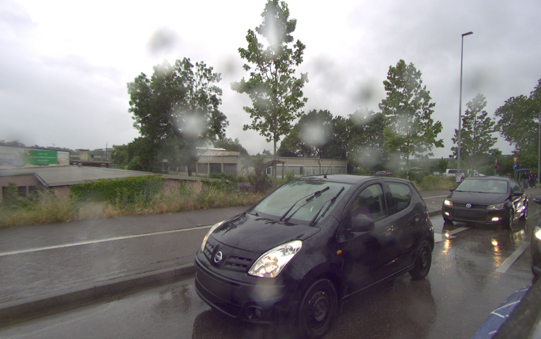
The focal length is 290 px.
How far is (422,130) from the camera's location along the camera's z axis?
2095cm

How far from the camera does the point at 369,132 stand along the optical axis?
62136 millimetres

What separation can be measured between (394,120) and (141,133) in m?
26.5

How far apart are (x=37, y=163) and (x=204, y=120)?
98.6 ft

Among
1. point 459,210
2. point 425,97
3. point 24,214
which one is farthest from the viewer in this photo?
point 425,97

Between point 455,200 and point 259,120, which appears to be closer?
point 455,200

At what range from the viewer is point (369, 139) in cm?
6233

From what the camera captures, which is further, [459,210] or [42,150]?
[42,150]

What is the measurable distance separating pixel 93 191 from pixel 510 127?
64006mm

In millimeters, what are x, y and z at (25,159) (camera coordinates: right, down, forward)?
(-37222, -1457, 43677)

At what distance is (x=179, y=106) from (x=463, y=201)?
3632 cm

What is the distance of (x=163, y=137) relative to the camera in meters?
34.7

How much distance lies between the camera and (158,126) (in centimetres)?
3204

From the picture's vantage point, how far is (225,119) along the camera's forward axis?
3844cm

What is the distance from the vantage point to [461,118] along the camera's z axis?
939 inches

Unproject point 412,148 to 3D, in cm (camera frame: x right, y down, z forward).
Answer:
(920, -129, 1895)

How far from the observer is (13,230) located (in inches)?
219

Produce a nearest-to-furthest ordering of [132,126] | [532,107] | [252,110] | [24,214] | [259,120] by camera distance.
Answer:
[24,214], [259,120], [252,110], [132,126], [532,107]

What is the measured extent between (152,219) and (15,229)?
2571mm

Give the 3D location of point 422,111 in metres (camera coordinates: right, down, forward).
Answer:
(10.66, -3.89, 20.45)

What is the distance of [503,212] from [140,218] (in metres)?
9.49

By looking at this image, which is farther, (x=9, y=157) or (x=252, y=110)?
(x=9, y=157)

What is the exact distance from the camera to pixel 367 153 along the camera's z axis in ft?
196
